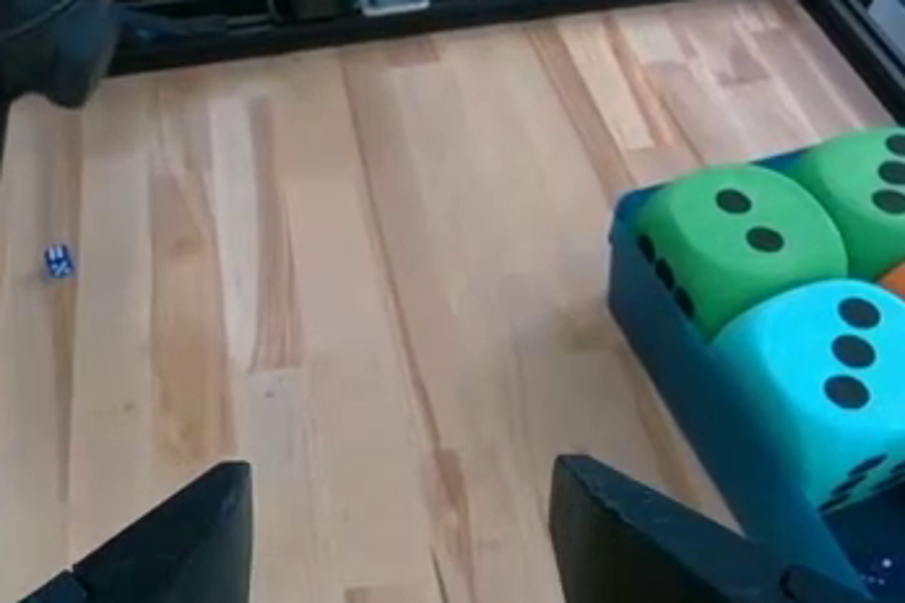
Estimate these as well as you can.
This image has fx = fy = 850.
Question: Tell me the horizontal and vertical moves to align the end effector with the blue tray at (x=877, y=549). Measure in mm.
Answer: right by 232 mm, then down by 158 mm

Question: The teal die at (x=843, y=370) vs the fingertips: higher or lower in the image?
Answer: higher

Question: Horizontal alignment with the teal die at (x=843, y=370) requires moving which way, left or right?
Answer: right

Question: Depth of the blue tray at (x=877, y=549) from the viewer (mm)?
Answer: about 380 mm

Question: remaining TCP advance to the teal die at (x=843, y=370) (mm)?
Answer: about 229 mm

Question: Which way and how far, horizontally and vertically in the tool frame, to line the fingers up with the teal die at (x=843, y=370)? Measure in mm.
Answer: right by 198 mm, then down by 70 mm

